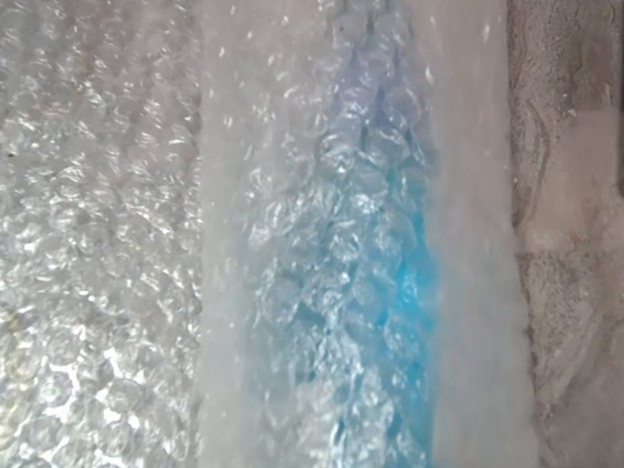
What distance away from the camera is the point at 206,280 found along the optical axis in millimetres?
161

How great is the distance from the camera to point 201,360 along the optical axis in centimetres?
15.3

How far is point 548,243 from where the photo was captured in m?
0.174

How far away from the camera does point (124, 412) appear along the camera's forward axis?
0.147 metres

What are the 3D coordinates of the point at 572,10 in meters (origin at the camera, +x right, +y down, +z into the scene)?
(0.114, -0.091, 0.211)

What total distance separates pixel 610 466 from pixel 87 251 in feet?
0.579

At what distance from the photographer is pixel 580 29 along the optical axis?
0.208 meters

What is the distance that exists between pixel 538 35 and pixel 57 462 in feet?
0.723

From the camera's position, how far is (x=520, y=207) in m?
0.177

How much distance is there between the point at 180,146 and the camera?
0.175m

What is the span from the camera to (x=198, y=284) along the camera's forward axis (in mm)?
161

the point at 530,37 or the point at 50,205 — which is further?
the point at 530,37

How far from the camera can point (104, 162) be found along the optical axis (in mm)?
171

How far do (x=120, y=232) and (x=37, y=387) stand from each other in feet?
0.150

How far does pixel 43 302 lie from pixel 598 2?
24.2cm

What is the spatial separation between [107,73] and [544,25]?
0.172 meters

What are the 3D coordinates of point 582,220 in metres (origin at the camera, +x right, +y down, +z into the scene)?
(0.102, -0.005, 0.178)

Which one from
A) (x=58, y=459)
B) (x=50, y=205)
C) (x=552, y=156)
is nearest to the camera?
(x=58, y=459)

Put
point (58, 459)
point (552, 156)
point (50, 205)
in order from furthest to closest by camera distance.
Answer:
1. point (552, 156)
2. point (50, 205)
3. point (58, 459)

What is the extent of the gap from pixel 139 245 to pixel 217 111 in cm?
5.0

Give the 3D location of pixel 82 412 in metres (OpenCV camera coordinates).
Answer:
(-0.062, 0.046, 0.147)

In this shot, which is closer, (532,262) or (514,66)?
(532,262)

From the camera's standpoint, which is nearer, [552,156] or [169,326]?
[169,326]
